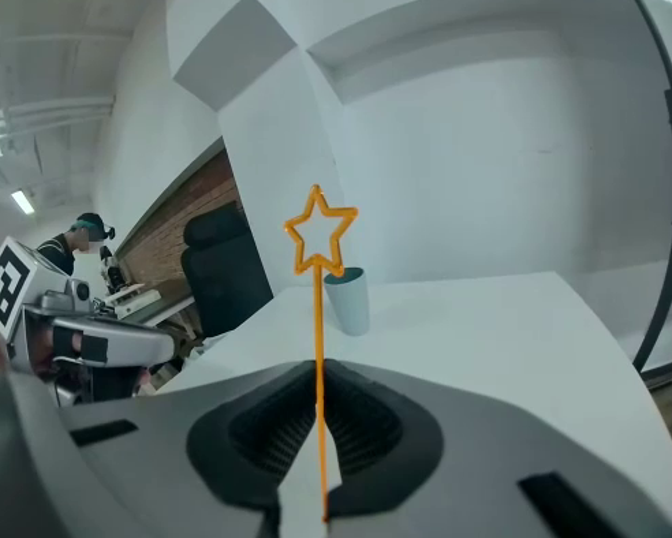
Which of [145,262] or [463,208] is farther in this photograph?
[145,262]

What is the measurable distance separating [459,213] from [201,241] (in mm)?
1061

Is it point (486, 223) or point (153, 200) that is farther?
point (153, 200)

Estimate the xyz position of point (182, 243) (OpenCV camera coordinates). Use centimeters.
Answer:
(-121.6, -19.7, 138.4)

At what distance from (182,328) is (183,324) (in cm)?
21.2

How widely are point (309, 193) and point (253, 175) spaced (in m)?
0.231

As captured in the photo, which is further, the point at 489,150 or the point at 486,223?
the point at 486,223

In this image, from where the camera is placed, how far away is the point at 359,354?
340mm

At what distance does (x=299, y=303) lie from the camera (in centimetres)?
57.8

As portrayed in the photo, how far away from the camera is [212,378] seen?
13.52 inches

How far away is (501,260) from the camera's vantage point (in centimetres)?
56.1

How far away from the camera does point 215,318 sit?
901 millimetres

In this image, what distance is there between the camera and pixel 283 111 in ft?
1.602

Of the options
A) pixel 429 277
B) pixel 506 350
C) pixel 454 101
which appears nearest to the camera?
pixel 506 350

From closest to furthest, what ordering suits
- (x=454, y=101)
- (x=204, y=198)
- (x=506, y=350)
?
(x=506, y=350) < (x=454, y=101) < (x=204, y=198)

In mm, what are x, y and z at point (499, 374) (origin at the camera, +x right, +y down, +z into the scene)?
(219, 141, 222)

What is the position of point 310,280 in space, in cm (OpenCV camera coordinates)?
(-8.4, 3.9, 68.6)

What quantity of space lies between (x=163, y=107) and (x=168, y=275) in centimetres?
160.5

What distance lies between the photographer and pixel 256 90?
1.604ft

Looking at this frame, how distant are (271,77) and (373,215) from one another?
0.546m

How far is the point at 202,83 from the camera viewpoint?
1.510ft

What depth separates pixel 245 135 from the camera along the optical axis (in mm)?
573

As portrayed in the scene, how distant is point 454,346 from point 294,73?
0.734 meters
